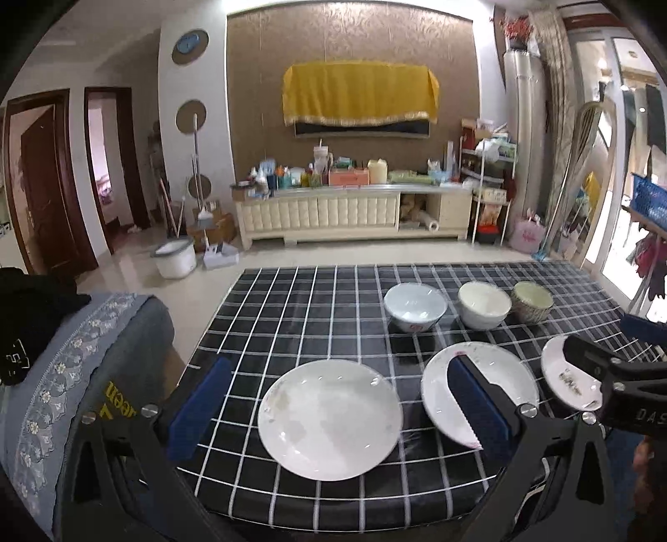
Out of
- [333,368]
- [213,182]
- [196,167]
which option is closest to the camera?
[333,368]

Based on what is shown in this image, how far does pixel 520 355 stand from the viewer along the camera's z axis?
0.363 m

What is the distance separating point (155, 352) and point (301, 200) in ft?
4.459

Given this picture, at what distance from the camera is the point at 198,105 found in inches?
58.87

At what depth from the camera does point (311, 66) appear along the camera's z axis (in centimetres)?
138.4

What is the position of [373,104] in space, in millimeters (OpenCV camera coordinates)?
(264, -1303, 1555)

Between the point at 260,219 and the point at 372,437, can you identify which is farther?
the point at 260,219

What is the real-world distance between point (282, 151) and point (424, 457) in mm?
2049

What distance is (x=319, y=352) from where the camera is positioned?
1.366ft

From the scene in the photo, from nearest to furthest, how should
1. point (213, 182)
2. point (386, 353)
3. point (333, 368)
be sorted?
point (333, 368) < point (386, 353) < point (213, 182)

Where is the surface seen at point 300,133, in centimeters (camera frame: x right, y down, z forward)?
(-27.6, -110.0, 167.1)

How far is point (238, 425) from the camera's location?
0.294m

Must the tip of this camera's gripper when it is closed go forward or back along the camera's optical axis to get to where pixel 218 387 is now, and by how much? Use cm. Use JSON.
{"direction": "back", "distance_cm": 3.5}

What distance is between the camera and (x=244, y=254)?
175.2cm

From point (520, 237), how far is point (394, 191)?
1091 mm

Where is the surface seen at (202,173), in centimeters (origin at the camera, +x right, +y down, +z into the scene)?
(-114.1, -90.5, 180.6)

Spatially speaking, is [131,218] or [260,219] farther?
[131,218]

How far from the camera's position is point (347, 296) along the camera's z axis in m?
0.550

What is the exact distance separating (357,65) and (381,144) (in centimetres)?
68.7

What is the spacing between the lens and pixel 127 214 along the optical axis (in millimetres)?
2709

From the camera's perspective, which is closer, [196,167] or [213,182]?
[196,167]

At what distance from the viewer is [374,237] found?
5.944 ft

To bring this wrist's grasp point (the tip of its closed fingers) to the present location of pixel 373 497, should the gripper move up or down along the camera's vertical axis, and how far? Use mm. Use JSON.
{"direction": "down", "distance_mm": 210}

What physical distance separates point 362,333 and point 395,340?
63 millimetres

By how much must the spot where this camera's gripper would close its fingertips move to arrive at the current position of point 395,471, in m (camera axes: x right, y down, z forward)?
(0.069, 0.193, 0.105)

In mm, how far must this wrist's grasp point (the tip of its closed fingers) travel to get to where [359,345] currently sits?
309

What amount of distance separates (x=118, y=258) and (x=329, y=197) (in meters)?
2.286
